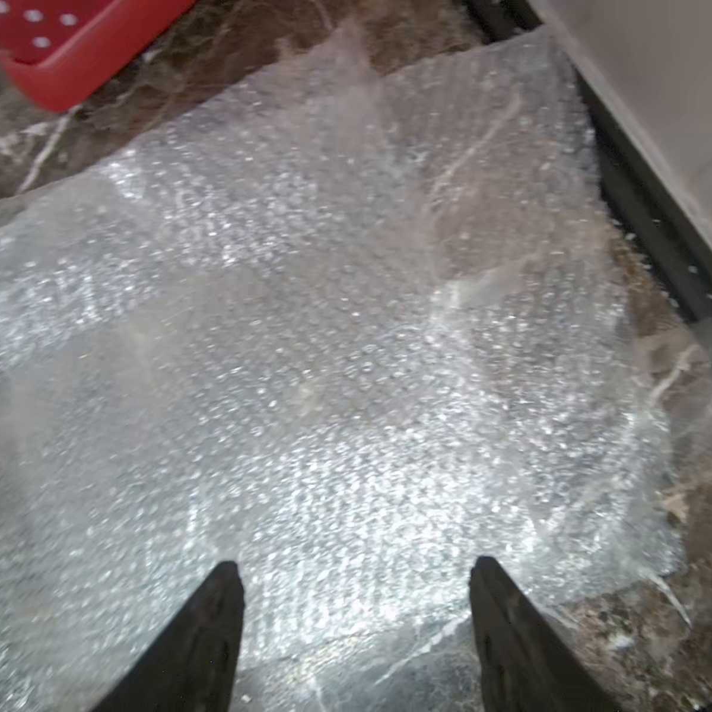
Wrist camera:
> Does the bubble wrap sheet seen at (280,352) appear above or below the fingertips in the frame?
Above.
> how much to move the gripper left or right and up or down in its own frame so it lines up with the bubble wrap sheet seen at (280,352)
0.048 metres left, 0.023 metres down.
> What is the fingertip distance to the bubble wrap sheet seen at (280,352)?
0.170 metres.
